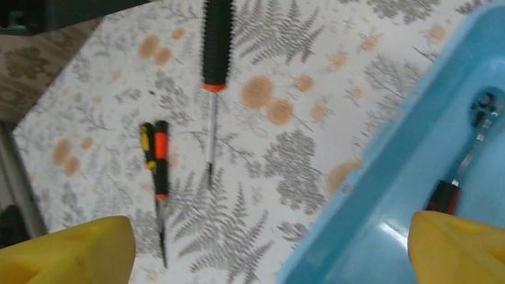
With the red-black screwdriver located at [217, 14] as the fixed target, is the red-black ratchet driver located at [470, 142] moved down or up in the image?
(A) down
(B) up
B
compared to the red-black ratchet driver located at [470, 142], is the red-black screwdriver located at [217, 14] farther from or closer to the camera?
(A) farther
(B) closer
B
Against the red-black screwdriver located at [217, 14], is the red-black ratchet driver located at [470, 142] positioned right or left in this shot?
(A) left
(B) right
B
